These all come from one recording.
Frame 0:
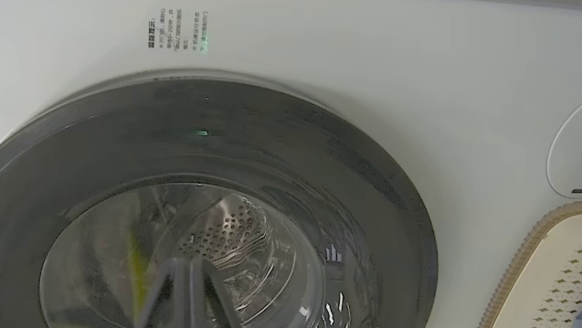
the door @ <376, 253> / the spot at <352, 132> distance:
0.118 m
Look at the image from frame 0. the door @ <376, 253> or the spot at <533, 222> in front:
the door @ <376, 253>
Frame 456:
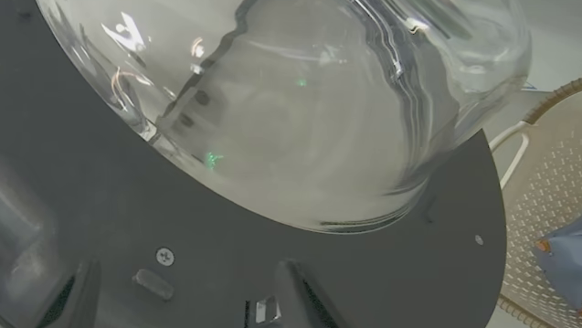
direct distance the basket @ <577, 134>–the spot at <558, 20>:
0.117 m
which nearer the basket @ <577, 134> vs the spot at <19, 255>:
the spot at <19, 255>
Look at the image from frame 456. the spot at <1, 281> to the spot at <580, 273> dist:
0.491 m
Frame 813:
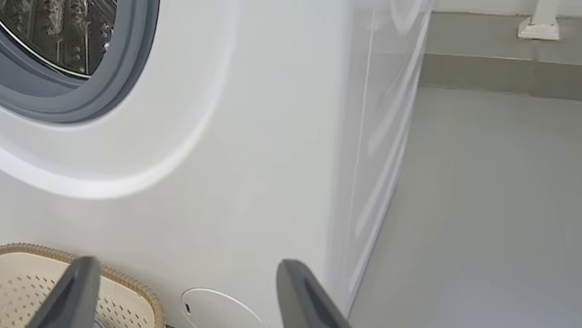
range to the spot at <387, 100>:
0.430 m
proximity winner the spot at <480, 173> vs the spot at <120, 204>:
the spot at <120, 204>
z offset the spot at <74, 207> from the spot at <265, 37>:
0.170 m
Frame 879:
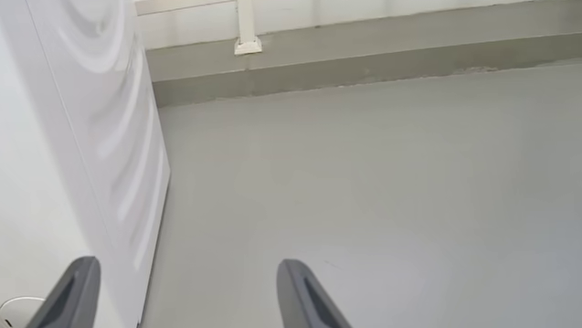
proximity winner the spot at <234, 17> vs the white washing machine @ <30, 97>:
the white washing machine @ <30, 97>
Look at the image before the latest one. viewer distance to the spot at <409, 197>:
0.758 m
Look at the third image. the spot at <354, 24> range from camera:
0.259 m
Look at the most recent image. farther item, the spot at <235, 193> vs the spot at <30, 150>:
the spot at <235, 193>
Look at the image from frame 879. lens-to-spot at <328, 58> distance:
1.141 m
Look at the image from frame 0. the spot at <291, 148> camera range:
0.344 m
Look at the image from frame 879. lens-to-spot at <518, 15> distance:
1.242 m
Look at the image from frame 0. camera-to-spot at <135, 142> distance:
0.317 m
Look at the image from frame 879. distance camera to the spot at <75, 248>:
0.423 m
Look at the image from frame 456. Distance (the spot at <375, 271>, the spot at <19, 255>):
0.151 m
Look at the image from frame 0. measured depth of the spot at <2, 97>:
0.315 m
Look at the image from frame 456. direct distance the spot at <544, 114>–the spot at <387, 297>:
0.380 m
